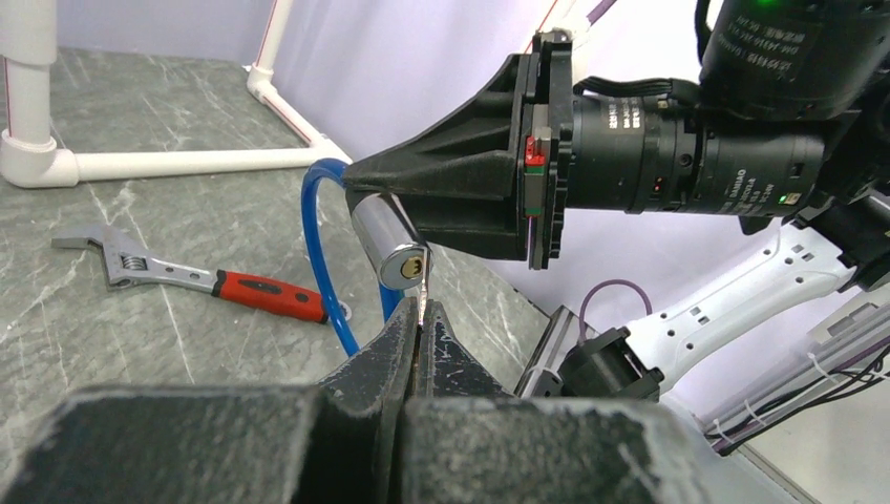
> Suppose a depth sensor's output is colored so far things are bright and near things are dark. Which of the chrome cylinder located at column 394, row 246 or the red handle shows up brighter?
the red handle
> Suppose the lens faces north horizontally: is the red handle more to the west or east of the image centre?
west
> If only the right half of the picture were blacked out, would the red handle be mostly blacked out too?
no
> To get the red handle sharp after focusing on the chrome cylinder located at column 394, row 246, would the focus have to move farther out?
yes
